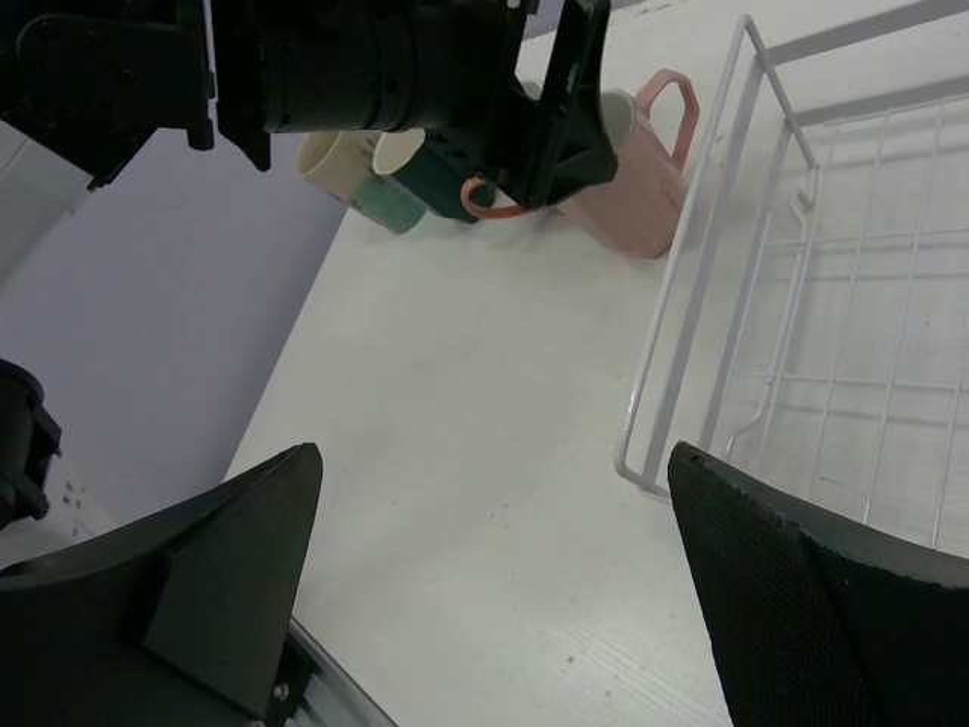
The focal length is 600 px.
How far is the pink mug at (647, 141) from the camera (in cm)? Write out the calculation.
Actual span ≈ 12.2 cm
Edges: (606, 245), (675, 72)
Span in pixels = √((675 − 606)² + (245 − 72)²) = 186 px
Depth = focal length × actual span / span in pixels = 600 × 12.2 / 186 = 39.4 cm
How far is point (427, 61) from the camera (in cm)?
26.2
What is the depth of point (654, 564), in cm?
37.5
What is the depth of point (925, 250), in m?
0.338
